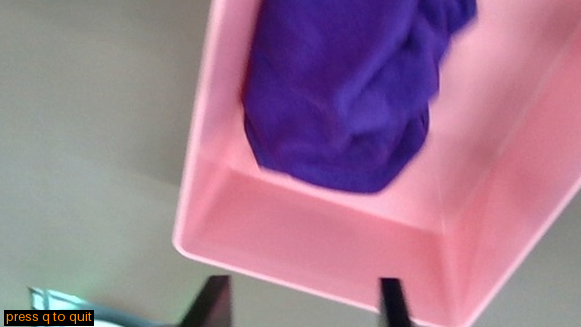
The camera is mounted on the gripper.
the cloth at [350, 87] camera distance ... 0.358 m.
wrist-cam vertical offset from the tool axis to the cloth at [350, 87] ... 0.065 m up.
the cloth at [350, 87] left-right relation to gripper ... Right.
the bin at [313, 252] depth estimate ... 0.423 m.
